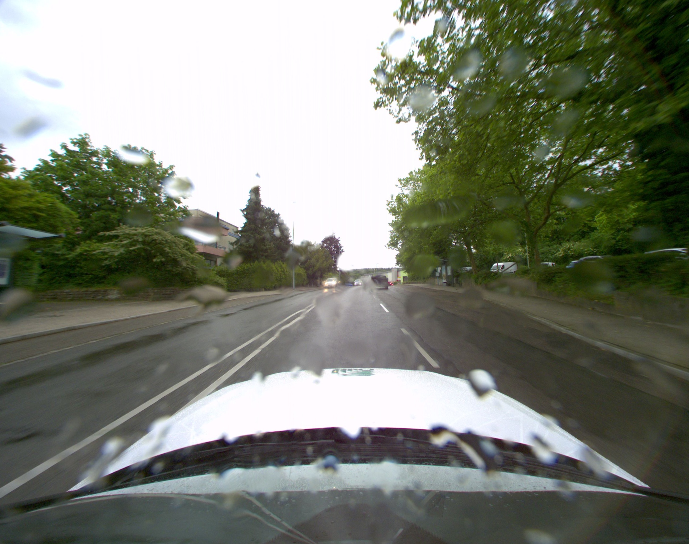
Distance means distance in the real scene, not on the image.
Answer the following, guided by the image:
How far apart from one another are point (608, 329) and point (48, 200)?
18471 millimetres

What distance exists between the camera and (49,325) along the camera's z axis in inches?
276

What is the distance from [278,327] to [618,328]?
8308 millimetres

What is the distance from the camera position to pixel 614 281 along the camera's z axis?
8.39 meters

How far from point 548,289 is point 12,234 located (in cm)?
2106

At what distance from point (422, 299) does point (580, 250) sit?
38125 mm

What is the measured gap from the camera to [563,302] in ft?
33.7

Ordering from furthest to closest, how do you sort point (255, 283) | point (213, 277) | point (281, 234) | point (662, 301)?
point (281, 234), point (255, 283), point (213, 277), point (662, 301)

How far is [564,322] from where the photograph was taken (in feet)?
22.7

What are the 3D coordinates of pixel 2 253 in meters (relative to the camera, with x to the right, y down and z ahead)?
(-11.77, -0.57, 8.74)

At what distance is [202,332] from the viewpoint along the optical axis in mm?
6974

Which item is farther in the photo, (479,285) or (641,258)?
(479,285)

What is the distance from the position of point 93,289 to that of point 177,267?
14.8 ft

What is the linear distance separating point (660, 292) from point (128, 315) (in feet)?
51.4

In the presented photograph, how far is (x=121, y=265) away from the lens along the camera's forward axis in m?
15.3

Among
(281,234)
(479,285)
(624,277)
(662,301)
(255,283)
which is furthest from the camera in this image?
(281,234)

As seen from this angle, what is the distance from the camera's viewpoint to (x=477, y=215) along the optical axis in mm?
20458

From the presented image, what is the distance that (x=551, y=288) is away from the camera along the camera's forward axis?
38.2ft

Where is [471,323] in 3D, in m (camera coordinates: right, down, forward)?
(3.68, 1.57, 7.78)

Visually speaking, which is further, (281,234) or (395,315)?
(281,234)

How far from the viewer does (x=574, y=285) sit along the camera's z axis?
10207mm

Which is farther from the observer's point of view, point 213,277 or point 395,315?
point 213,277

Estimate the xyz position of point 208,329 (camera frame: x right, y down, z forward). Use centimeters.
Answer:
(-392, 162, 715)
